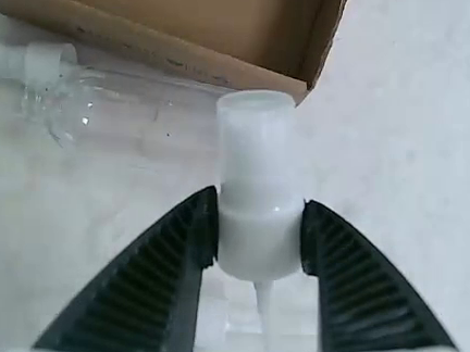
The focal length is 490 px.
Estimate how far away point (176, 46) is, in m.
0.224
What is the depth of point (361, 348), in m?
0.085
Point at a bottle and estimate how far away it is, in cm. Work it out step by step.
Pixel: (141, 121)
Edges: (83, 152), (107, 71)
Size in pixels = sqrt((107 - 83)**2 + (152 - 71)**2) = 84 px
Physical size ~ 4.6 cm
Distance = focal length * physical size / size in pixels = 490 * 4.6 / 84 = 26.8 cm
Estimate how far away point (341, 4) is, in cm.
24.1
